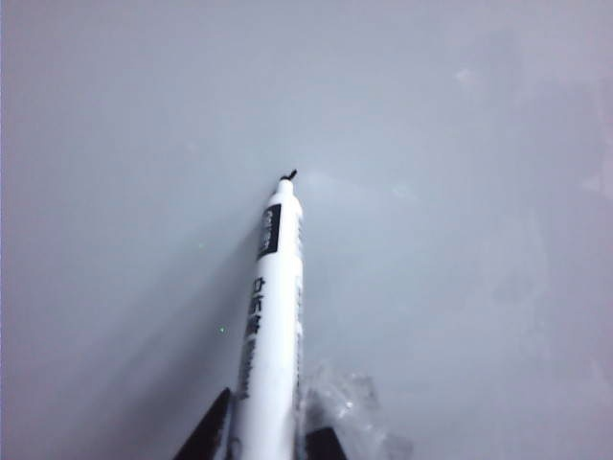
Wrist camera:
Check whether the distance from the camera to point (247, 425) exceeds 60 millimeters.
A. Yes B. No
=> A
